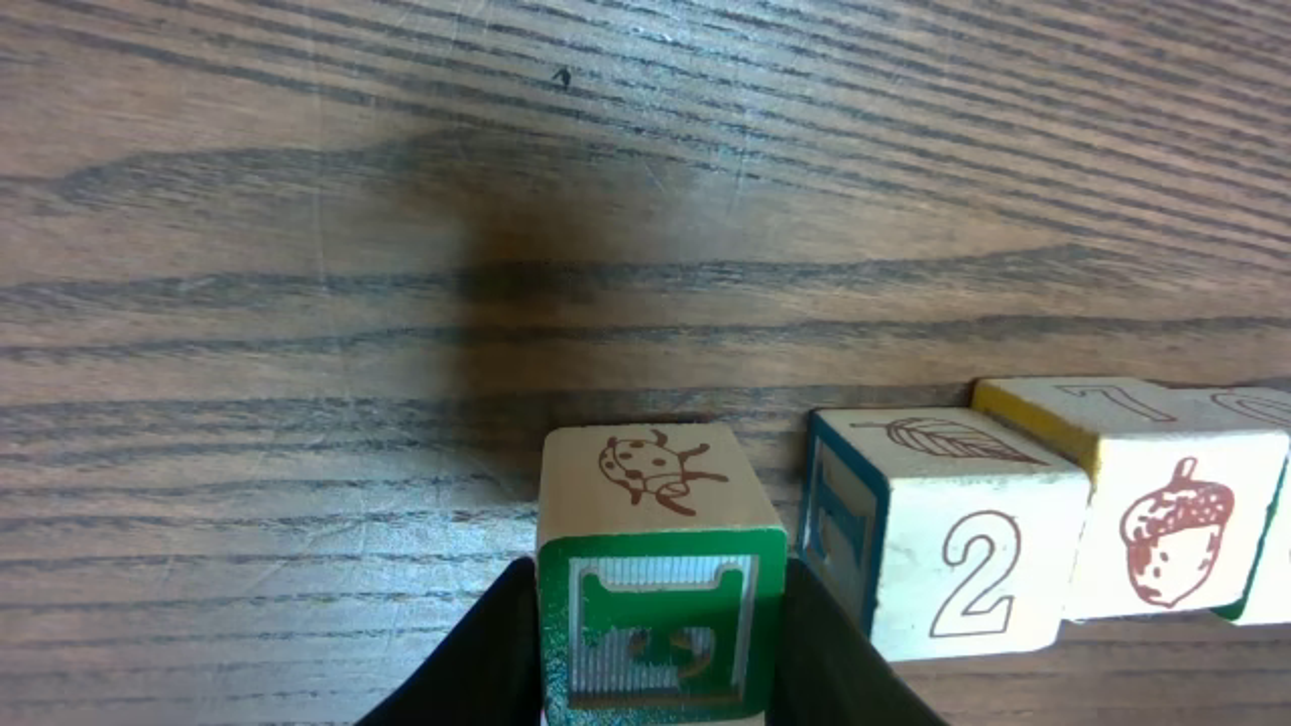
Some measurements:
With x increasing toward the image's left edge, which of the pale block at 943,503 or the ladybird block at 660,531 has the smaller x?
The pale block.
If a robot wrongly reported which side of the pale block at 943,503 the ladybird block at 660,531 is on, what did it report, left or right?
Right.
